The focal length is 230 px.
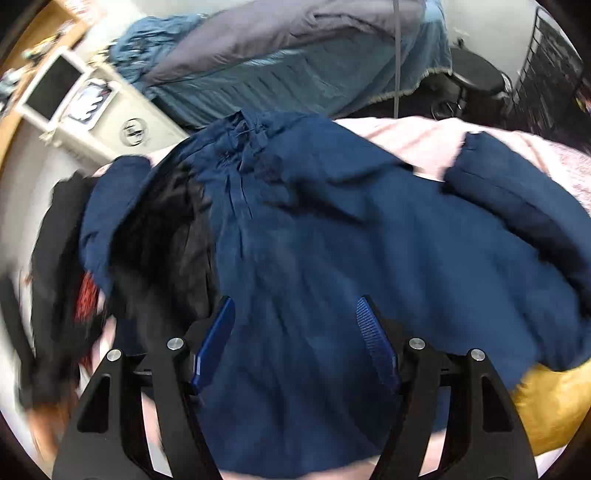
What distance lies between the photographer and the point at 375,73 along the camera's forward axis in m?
0.557

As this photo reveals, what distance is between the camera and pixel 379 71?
545 millimetres

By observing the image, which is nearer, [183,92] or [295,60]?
[295,60]

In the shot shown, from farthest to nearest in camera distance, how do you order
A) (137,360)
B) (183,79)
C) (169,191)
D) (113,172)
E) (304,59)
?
(183,79) > (304,59) > (113,172) > (169,191) > (137,360)

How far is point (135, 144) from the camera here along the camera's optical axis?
77.7cm

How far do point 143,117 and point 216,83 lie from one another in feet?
1.255

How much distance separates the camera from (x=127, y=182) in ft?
1.235

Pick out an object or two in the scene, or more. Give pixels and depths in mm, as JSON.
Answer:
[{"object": "pink-covered bed", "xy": [417, 140], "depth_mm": 272}]

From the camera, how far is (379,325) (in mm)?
84

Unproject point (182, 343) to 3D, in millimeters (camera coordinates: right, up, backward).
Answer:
(-42, -39, -70)

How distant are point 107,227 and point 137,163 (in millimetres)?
159

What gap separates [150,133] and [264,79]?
0.590 meters

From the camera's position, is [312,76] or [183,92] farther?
[183,92]

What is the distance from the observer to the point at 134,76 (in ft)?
2.751

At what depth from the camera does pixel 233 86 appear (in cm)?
83.7

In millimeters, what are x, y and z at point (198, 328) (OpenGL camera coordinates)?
(-40, -37, -81)

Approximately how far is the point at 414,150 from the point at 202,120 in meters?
1.370

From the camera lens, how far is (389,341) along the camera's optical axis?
0.074 metres
